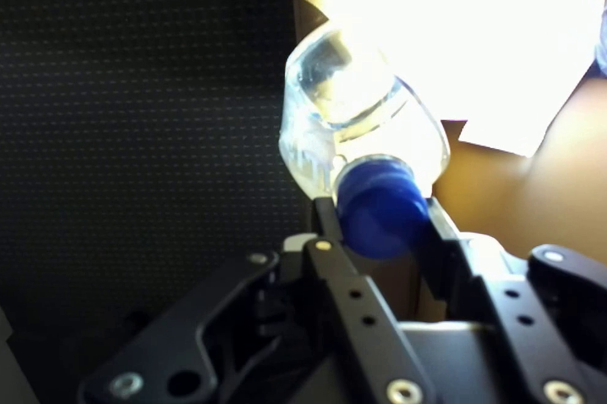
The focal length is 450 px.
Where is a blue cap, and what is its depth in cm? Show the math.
Position in the image: (381, 204)
Edge pixels: (369, 160), (393, 257)
Size in pixels = sqrt((393 - 369)^2 + (257 - 160)^2) = 100 px
Physical size: about 3.7 cm
Depth = focal length * physical size / size in pixels = 450 * 3.7 / 100 = 16.6 cm
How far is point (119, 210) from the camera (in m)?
1.10
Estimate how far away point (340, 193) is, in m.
0.17
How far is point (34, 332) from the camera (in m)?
1.27
